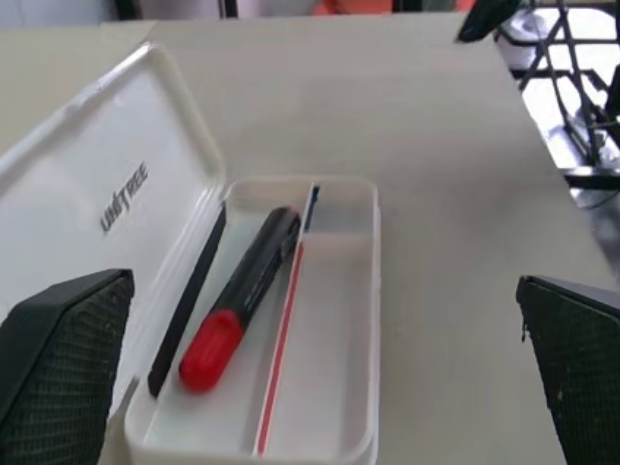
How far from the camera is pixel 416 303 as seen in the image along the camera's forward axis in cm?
25.9

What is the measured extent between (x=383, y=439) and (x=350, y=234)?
0.110m

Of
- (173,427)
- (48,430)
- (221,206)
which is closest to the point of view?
(48,430)

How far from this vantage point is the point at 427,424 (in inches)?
7.82

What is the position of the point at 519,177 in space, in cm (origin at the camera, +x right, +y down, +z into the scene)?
(12.9, -3.3, 36.0)

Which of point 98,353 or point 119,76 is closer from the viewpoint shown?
point 98,353

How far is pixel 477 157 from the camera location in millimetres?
387

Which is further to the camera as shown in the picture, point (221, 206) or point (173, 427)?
point (221, 206)

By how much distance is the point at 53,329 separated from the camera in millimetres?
70

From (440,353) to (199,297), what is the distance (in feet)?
0.361

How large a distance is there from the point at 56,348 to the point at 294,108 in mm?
420

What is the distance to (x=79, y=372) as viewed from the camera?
0.076 m

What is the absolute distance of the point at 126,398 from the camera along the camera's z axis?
0.206 metres

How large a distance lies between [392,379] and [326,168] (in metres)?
0.188

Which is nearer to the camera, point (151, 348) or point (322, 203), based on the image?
point (151, 348)

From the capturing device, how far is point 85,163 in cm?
22.4

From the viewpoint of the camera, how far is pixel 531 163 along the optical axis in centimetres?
37.6

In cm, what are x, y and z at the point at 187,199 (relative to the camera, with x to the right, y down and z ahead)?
(-6.3, -1.7, 29.7)

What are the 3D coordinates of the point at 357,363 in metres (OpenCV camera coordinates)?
(0.019, 0.052, 0.226)

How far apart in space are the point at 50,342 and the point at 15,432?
1.2 centimetres

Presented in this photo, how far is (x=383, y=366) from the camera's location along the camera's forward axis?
8.85 inches

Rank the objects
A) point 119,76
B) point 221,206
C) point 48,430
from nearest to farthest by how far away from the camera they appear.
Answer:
1. point 48,430
2. point 119,76
3. point 221,206

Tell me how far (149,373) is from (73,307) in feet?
0.483
